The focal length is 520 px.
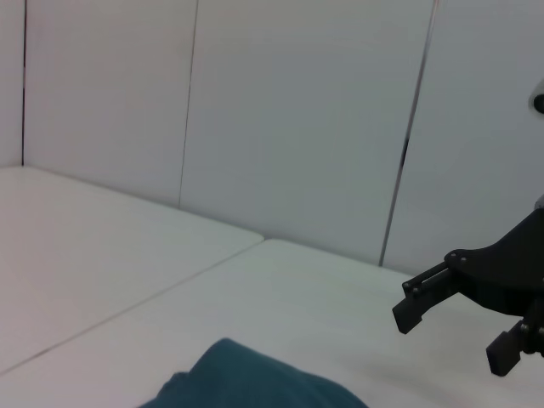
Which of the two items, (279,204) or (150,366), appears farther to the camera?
(279,204)

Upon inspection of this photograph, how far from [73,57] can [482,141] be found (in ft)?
2.44

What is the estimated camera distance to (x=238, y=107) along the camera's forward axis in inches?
34.23

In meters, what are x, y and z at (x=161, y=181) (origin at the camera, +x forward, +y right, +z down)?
(0.967, -0.196, -0.049)

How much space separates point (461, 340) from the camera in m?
0.60

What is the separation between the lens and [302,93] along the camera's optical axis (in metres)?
0.82

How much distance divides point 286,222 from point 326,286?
7.70 inches

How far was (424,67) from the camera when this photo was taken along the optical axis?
729 millimetres

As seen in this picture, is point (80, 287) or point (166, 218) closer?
point (80, 287)

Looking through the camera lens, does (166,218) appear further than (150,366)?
Yes

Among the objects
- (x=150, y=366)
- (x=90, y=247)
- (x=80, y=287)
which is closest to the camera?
(x=150, y=366)

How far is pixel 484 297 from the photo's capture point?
397 mm

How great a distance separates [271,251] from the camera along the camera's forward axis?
0.81m

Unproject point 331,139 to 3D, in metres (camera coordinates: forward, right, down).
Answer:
(0.809, 0.100, -0.106)

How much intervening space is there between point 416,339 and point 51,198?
2.156 ft

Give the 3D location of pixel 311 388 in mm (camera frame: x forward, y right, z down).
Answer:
(377, 32, 131)

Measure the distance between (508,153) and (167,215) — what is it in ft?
1.81

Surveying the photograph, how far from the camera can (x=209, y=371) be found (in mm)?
369

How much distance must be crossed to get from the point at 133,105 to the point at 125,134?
5.9 cm

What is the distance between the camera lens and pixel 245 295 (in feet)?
2.10

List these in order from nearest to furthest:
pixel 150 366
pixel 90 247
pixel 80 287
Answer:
pixel 150 366 < pixel 80 287 < pixel 90 247

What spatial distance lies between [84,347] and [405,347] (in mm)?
329

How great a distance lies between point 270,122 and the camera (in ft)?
2.79
